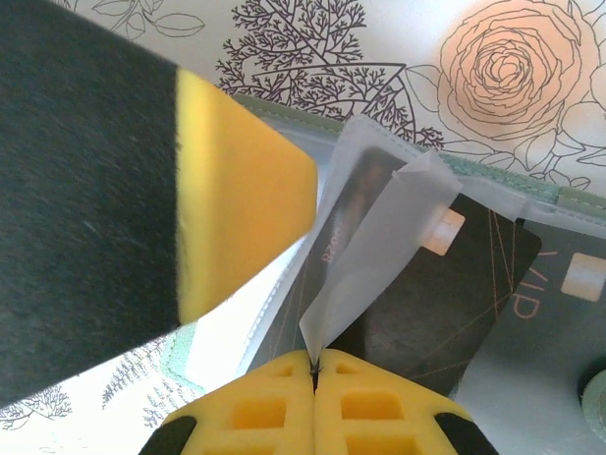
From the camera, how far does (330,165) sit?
119 mm

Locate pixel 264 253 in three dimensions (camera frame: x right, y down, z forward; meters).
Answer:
(-0.007, 0.004, 0.067)

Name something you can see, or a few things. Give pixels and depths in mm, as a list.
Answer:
- dark credit card [454, 312]: 109 mm

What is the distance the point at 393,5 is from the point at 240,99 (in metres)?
0.057

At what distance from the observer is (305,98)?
0.124 meters

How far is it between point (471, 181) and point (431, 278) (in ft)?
0.100

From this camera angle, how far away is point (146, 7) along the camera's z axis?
140 mm

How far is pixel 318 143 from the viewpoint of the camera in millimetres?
120

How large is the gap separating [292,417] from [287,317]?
0.066m

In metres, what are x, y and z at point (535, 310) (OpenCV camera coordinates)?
(0.066, 0.023, 0.107)

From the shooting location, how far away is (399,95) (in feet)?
0.378

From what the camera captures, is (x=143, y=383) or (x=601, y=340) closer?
(x=601, y=340)

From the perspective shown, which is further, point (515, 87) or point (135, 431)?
point (135, 431)

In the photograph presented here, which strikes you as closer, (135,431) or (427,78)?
(427,78)

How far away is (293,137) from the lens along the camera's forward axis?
12.3cm

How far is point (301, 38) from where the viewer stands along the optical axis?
0.404 feet

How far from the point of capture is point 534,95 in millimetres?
104
